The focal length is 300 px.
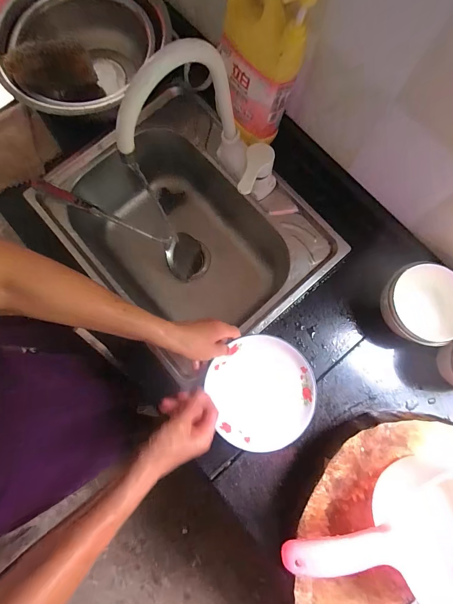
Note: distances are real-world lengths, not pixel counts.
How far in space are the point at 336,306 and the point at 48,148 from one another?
62.2 cm

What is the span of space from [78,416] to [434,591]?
59.7 centimetres

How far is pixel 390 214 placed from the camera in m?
0.54

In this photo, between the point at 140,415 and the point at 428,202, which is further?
the point at 140,415

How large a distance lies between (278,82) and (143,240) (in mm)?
398

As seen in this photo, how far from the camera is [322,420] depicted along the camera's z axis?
51.5 centimetres

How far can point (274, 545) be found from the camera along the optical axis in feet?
3.42

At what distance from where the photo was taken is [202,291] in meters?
0.74

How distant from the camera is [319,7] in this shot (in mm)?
400

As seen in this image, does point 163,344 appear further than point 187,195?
No

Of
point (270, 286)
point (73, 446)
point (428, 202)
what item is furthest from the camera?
point (270, 286)

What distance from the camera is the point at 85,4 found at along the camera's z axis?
588 millimetres

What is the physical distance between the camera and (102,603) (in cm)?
103.4

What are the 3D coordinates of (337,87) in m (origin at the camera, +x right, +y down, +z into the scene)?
(0.186, -0.360, 0.498)

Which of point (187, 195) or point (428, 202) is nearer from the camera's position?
point (428, 202)

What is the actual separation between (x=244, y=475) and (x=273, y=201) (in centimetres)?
51.4

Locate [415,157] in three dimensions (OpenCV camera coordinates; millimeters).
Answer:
(298, -227, 466)

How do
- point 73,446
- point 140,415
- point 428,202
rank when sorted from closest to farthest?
point 428,202, point 73,446, point 140,415

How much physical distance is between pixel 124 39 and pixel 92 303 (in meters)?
0.60

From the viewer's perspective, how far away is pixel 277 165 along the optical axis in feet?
1.93

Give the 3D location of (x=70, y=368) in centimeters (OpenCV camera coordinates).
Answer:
(-31.2, 13.3, 59.3)

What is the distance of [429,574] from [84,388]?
1.987ft

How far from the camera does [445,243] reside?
0.48 m
